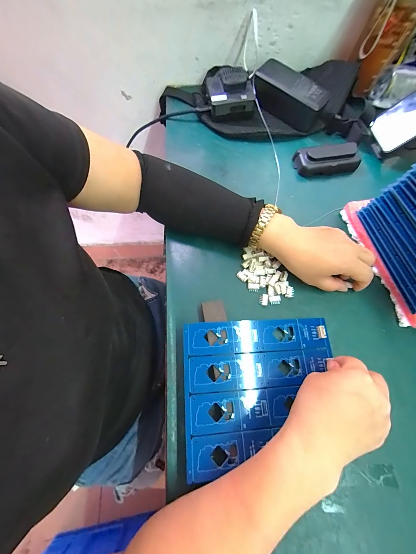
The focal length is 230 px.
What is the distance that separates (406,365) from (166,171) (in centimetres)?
40.6

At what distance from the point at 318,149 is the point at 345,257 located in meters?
0.214

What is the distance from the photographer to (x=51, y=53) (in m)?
0.416

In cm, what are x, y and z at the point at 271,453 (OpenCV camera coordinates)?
(5.6, 15.5, 20.5)

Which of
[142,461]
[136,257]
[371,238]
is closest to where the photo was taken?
[371,238]

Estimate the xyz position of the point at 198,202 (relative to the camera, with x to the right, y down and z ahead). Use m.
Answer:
(-0.014, -0.105, 0.331)

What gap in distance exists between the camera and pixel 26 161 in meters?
0.171

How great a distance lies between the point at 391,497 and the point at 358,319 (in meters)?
0.195

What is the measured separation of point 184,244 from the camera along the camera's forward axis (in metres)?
0.355

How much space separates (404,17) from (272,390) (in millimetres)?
563

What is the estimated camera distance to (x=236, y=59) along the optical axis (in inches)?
17.81

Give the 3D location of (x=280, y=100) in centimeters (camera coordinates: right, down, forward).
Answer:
(12.6, -30.8, 40.9)

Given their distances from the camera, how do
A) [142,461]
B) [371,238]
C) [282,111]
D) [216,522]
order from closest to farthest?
[216,522] → [371,238] → [142,461] → [282,111]

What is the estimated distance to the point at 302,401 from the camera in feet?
0.723

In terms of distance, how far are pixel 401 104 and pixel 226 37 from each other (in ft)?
1.047

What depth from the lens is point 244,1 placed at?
1.209 feet

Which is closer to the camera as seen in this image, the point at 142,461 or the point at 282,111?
the point at 142,461

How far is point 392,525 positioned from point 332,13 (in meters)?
0.700

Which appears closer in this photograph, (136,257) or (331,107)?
(331,107)

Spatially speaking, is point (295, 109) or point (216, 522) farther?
point (295, 109)

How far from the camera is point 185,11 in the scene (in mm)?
376

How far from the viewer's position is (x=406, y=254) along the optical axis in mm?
294

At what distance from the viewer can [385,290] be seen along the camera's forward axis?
33.8 centimetres
